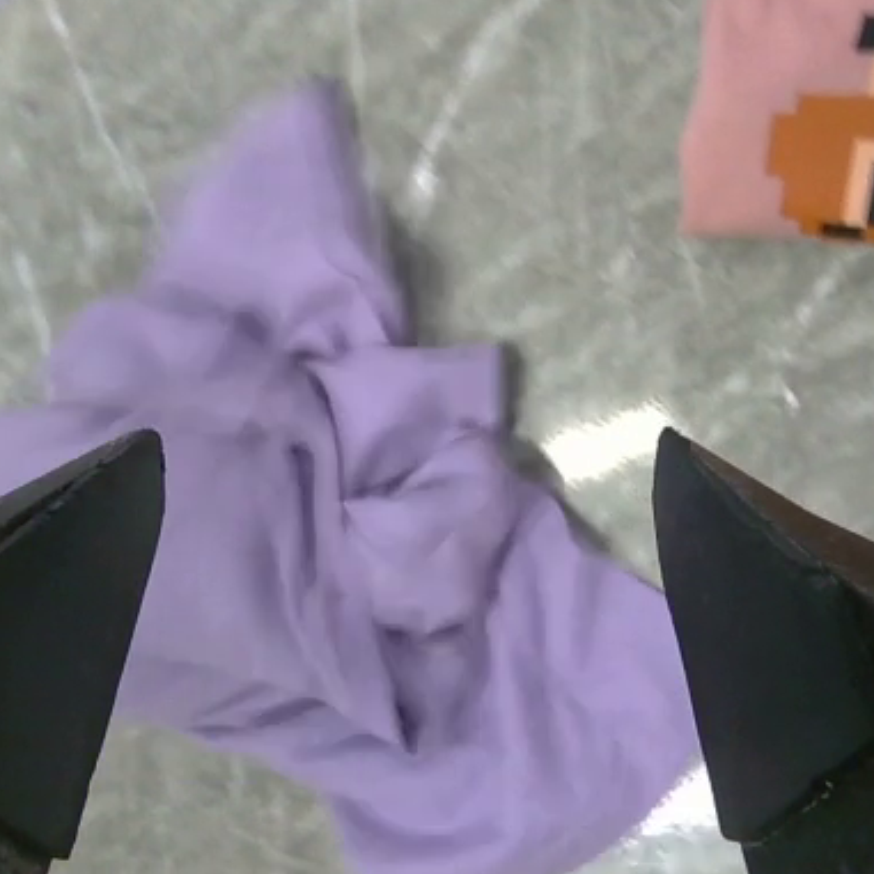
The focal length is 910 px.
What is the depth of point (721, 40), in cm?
32.2
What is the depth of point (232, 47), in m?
0.48
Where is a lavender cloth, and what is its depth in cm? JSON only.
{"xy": [379, 618], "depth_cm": 37.2}
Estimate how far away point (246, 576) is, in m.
0.42
